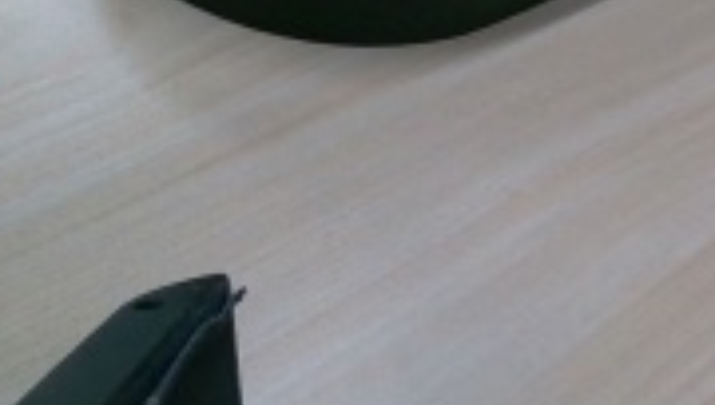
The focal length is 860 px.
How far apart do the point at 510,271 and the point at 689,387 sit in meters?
0.05

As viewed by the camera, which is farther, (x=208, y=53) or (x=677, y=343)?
(x=208, y=53)

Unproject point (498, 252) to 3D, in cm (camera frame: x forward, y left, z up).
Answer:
(19.4, -3.2, -1.1)

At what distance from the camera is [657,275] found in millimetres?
195

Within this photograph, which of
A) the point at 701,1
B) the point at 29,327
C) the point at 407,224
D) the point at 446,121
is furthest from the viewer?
the point at 701,1

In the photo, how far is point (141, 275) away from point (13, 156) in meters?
0.04

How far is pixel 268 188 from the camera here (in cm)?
19.7

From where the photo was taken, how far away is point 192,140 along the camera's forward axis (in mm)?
203

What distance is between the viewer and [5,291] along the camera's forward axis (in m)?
0.17

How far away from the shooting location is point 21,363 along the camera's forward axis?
0.540 feet

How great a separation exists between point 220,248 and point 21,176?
44 millimetres

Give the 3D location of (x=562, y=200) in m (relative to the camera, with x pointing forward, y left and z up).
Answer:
(0.206, -0.050, 0.000)

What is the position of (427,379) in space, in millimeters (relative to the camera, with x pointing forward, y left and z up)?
(171, -14, -36)

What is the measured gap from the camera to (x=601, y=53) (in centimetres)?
24.1

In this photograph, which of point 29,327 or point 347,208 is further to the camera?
point 347,208

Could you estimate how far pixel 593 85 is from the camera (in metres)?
0.23

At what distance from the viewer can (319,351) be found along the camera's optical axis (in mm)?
173

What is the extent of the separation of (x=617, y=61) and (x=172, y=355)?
0.19 metres

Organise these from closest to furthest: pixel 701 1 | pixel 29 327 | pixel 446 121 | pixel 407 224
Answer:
pixel 29 327, pixel 407 224, pixel 446 121, pixel 701 1

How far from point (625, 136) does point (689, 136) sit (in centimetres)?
1.9

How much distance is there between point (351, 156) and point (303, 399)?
0.208ft

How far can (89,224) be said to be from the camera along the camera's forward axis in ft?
0.61

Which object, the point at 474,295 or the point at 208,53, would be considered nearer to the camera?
the point at 474,295
